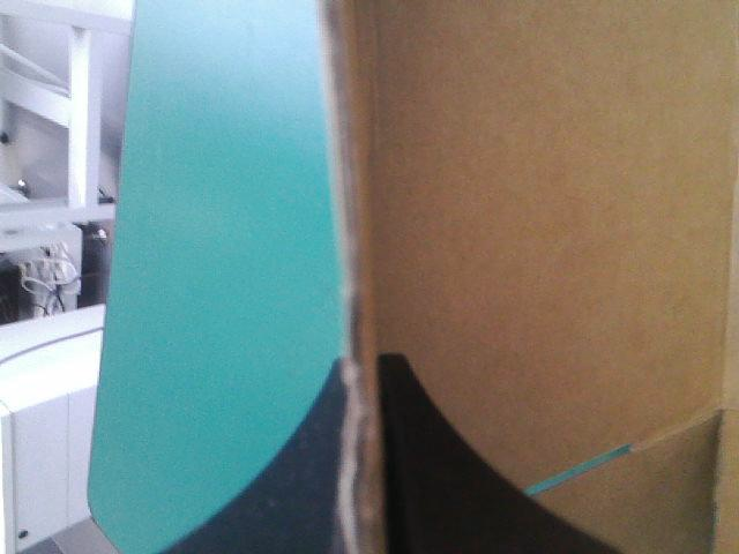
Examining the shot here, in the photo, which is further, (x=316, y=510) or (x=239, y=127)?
(x=239, y=127)

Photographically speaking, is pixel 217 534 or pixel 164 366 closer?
pixel 217 534

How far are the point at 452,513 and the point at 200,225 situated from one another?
42.8cm

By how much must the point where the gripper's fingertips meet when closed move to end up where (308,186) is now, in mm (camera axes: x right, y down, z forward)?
(-39, -74, 265)

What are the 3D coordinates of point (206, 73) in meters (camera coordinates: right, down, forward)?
(-0.120, -0.133, 0.434)

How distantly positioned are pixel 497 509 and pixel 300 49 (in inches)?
13.83

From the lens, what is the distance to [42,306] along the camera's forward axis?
2143mm

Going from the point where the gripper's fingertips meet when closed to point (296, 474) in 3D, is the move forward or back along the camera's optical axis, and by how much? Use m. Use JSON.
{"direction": "back", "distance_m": 0.045}

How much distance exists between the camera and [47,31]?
2083mm

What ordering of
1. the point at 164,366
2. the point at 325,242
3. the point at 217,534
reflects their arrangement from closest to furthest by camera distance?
the point at 217,534 → the point at 325,242 → the point at 164,366

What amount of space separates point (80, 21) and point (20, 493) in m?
1.316

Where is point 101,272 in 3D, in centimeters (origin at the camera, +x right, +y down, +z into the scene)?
(-102.4, 9.5, 223.2)

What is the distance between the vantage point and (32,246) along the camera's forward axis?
1947 millimetres

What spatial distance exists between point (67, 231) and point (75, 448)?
834mm

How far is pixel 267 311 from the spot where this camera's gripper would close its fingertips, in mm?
318

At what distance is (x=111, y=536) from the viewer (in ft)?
2.104

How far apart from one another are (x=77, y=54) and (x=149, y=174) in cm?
153.0

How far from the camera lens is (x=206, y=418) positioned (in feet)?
1.629

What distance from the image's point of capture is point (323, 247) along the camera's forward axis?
0.385 metres

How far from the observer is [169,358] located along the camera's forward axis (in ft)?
1.709

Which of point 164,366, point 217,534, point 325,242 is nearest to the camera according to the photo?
point 217,534

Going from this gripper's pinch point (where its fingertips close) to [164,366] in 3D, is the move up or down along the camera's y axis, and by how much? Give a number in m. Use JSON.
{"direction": "down", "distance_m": 0.077}

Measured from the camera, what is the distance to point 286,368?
16.70 inches

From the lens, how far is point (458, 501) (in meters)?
0.068

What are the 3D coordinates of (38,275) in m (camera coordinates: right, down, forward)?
(-1.195, 0.098, 2.114)

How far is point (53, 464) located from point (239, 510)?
1726mm

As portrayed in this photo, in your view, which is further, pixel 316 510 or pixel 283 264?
pixel 283 264
